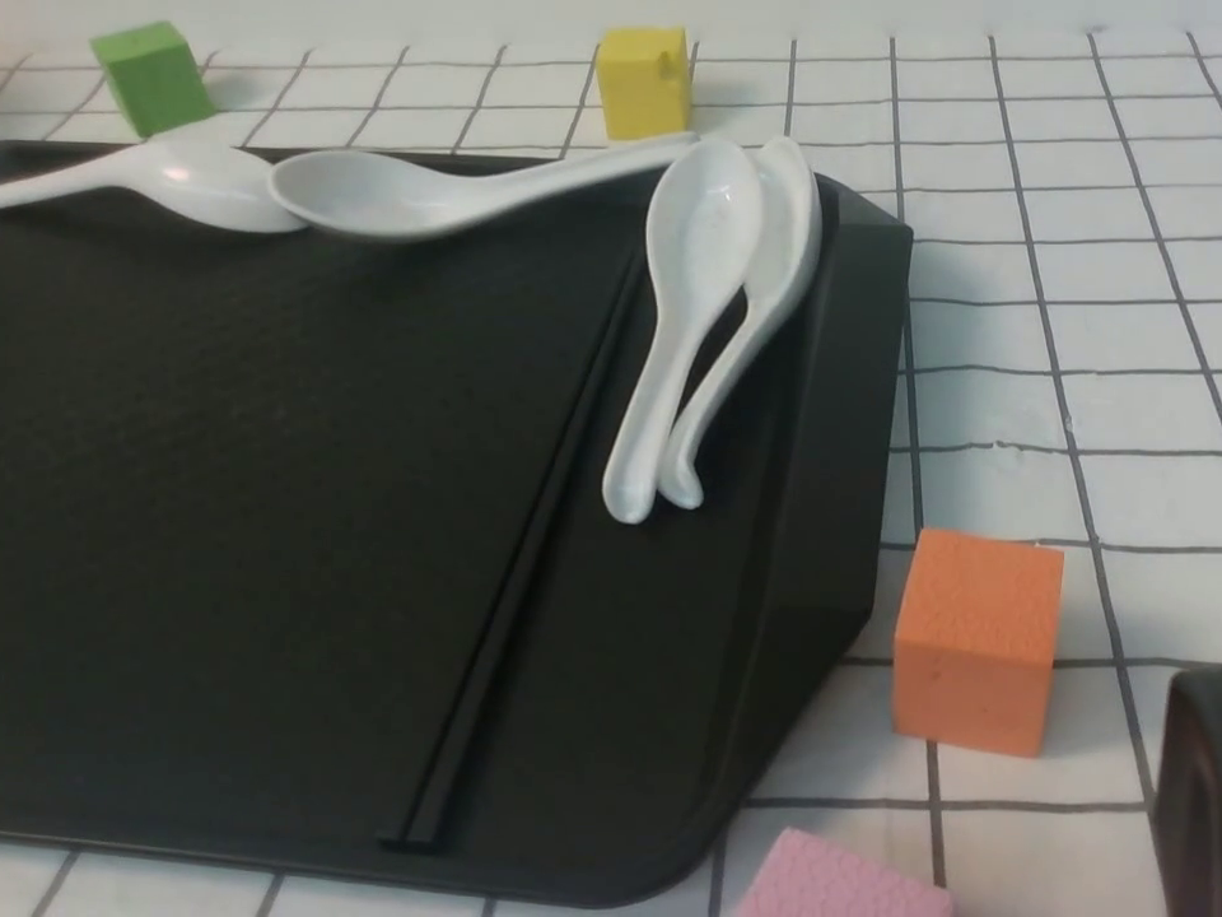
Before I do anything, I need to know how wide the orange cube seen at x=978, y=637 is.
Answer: That'd be about 3.0 centimeters.
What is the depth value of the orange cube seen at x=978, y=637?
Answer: It's 21.9 centimeters away.
